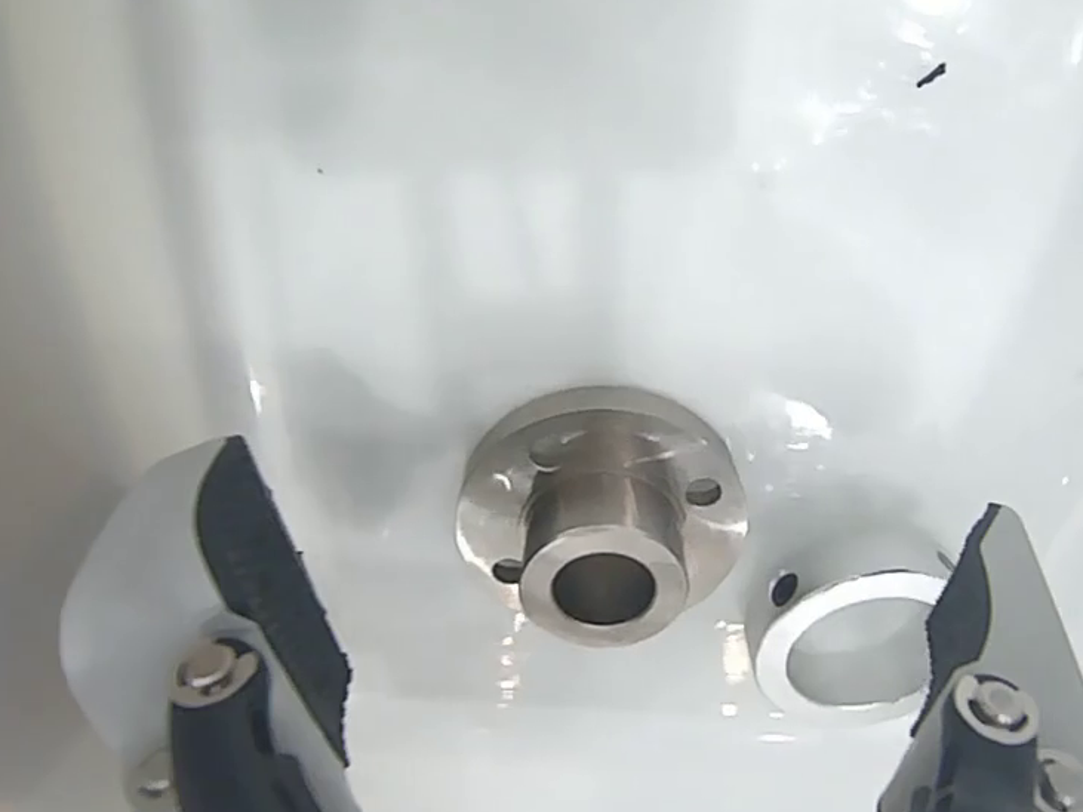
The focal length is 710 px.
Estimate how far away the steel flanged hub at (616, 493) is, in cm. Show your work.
Physical span ≈ 4.5 cm
Edges: (517, 596), (695, 413)
Span in pixels = √((695 − 517)² + (596 − 413)²) = 255 px
Depth = focal length × physical span / span in pixels = 710 × 4.5 / 255 = 12.5 cm
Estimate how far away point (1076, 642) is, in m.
0.175
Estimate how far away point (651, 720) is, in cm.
18.4
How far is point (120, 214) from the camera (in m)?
0.104
